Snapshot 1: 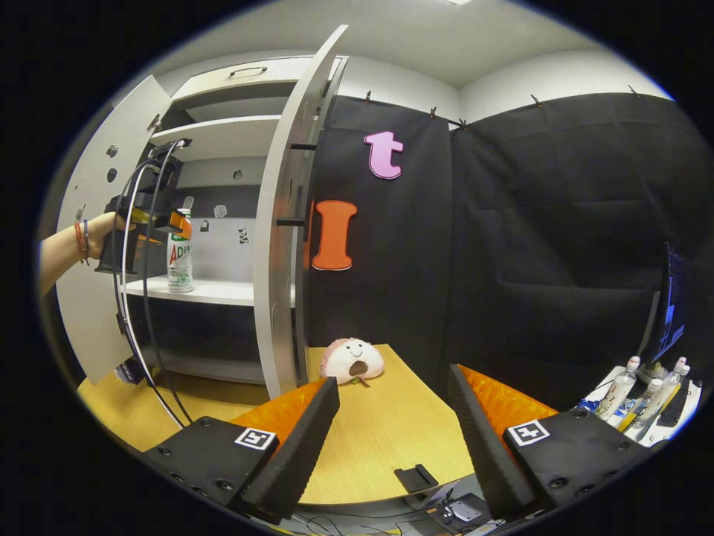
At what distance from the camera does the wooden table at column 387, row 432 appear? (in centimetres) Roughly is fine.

46 centimetres

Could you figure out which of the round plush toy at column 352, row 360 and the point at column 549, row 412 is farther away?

The round plush toy at column 352, row 360

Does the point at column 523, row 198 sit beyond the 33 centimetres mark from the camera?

Yes

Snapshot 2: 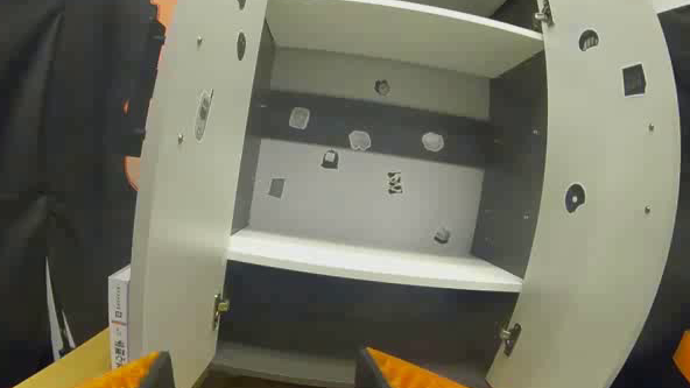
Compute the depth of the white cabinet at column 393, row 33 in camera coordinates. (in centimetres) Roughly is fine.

62 centimetres

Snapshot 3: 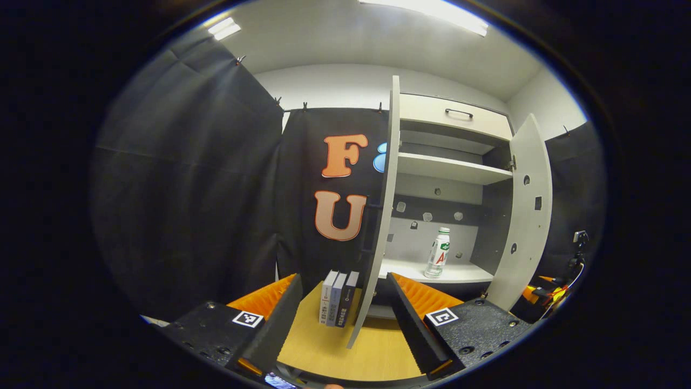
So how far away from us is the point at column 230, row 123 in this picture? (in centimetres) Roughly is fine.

59 centimetres

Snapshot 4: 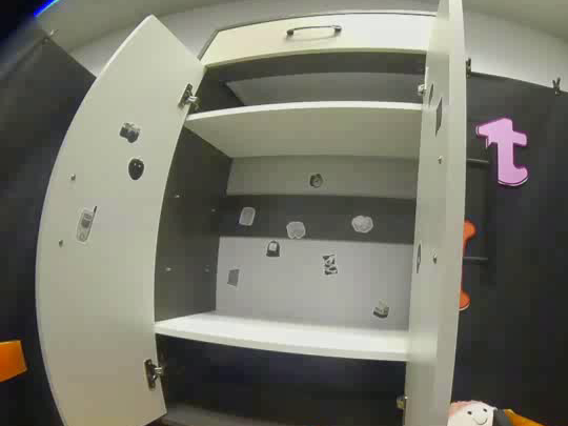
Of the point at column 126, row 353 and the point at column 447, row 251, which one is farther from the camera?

The point at column 126, row 353

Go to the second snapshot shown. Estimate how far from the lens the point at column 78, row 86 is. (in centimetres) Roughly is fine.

83 centimetres

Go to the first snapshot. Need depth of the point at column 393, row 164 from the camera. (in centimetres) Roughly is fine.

100 centimetres

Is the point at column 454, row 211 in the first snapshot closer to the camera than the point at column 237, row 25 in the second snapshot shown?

No

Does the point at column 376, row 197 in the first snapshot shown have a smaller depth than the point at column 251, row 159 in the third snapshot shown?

No

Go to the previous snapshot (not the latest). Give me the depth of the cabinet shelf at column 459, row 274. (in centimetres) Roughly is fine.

50 centimetres

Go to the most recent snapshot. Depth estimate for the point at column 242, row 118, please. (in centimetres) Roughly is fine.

67 centimetres

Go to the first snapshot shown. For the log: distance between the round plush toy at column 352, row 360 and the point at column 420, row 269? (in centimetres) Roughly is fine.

57 centimetres

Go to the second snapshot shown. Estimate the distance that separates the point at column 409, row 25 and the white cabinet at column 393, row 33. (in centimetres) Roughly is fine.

5 centimetres

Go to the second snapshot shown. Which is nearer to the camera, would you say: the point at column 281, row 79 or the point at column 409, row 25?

The point at column 409, row 25

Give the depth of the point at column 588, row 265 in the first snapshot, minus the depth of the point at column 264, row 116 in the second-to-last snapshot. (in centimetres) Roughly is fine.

-31 centimetres

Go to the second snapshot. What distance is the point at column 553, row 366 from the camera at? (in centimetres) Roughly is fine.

38 centimetres

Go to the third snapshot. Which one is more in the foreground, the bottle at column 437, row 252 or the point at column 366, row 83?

The bottle at column 437, row 252

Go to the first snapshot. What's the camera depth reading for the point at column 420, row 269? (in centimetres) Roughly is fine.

105 centimetres

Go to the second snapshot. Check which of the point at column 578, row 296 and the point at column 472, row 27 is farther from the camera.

The point at column 472, row 27

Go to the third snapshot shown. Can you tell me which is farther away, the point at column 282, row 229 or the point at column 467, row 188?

The point at column 282, row 229

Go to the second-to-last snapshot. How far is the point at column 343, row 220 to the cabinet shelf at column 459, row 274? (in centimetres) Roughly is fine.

69 centimetres

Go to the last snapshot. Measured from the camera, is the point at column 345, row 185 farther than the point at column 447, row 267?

Yes

